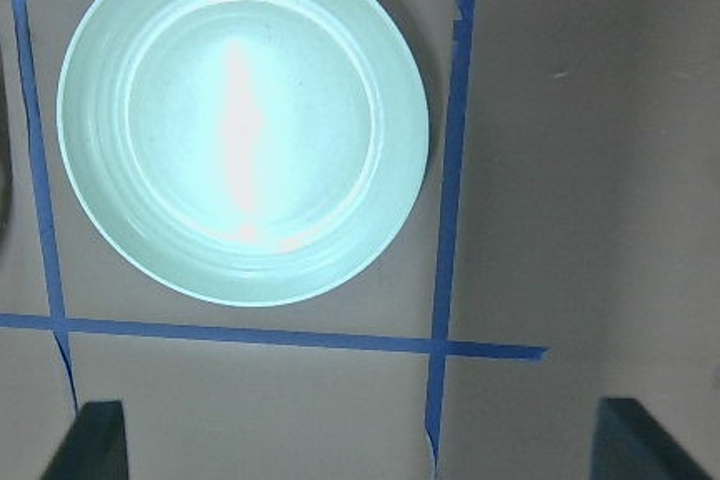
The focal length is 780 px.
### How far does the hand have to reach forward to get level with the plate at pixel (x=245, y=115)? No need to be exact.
28 centimetres

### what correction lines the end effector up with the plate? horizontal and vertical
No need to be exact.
5 centimetres to the left and 4 centimetres up

